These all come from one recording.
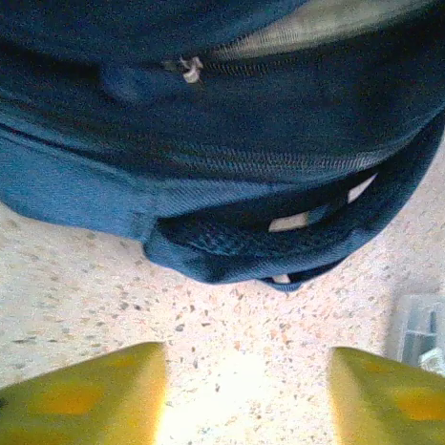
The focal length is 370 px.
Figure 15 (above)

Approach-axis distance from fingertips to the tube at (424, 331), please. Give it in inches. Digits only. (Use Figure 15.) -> 4.1
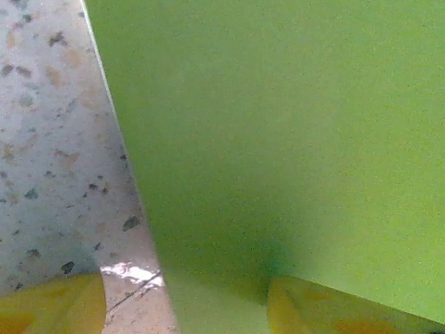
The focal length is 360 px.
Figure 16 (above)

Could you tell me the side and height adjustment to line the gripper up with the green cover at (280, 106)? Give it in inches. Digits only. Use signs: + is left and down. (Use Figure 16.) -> -0.9, -1.8
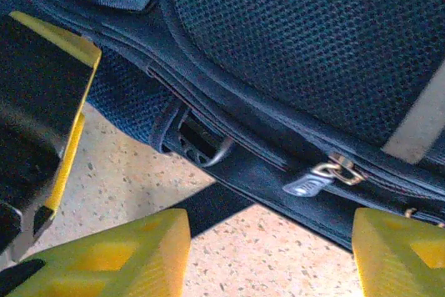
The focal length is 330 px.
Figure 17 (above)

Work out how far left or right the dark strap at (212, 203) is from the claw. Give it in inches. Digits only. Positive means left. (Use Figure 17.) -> +1.5
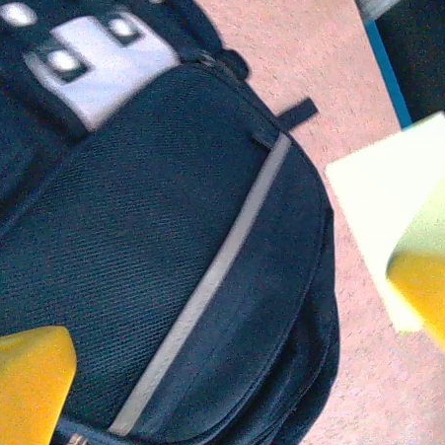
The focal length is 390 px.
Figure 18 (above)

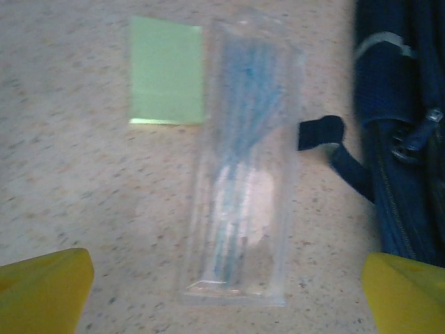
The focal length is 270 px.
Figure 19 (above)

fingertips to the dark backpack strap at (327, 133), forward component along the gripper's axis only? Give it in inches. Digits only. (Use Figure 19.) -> 5.5
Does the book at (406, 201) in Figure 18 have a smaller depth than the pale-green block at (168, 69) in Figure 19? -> Yep
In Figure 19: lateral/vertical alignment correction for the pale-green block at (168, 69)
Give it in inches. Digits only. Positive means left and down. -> +1.7, -1.8
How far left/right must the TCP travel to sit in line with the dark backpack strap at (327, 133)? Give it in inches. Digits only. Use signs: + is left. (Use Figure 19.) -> -3.1
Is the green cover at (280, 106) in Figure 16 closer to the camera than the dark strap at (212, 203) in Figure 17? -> Yep
